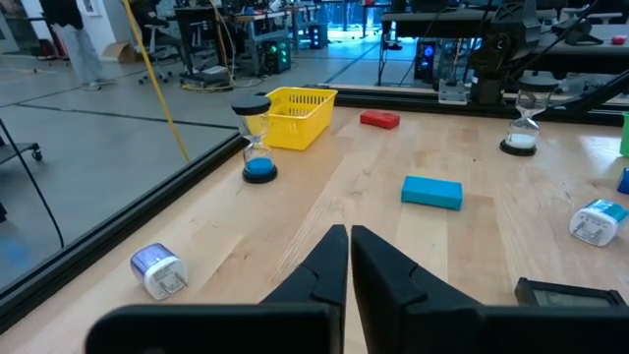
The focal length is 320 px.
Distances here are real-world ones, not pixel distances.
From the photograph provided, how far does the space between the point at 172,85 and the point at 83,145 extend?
6.321 ft

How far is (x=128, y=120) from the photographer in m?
3.152

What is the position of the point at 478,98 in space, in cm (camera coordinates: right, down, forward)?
(29.8, -15.1, 58.6)

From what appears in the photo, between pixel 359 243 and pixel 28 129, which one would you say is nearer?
pixel 359 243

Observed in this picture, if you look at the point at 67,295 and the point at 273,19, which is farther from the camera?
the point at 273,19

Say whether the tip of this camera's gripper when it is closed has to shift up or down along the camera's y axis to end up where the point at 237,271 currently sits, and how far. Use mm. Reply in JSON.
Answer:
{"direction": "down", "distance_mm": 59}

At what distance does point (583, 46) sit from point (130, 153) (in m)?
2.707

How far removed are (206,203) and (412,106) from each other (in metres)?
0.430

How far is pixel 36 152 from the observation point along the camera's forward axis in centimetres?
245.1

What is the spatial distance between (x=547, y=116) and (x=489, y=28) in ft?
0.595

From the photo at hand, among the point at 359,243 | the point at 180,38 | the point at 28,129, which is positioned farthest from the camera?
the point at 180,38

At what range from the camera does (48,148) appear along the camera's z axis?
8.526 feet

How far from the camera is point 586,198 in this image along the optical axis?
346 millimetres

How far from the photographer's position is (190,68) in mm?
4014

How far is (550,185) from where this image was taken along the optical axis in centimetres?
37.0

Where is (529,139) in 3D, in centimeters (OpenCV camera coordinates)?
(29.4, -5.7, 43.7)

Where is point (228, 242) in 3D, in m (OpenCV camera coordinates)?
(-0.085, 0.060, 0.306)

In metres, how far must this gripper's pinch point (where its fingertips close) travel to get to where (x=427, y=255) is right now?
0.198

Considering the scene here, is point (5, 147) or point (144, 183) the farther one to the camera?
point (5, 147)

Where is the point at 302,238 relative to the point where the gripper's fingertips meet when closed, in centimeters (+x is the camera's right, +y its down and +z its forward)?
(-2.4, 3.7, 19.8)

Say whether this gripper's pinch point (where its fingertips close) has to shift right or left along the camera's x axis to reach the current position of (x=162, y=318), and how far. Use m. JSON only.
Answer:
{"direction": "left", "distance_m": 0.027}

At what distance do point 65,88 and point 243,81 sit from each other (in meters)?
2.589

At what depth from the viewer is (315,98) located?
568 millimetres

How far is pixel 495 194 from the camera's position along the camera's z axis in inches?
14.13

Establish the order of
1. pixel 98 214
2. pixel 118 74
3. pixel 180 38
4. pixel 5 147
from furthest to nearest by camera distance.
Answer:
pixel 118 74 > pixel 180 38 > pixel 5 147 > pixel 98 214

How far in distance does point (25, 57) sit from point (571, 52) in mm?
7594

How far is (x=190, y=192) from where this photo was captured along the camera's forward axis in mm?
388
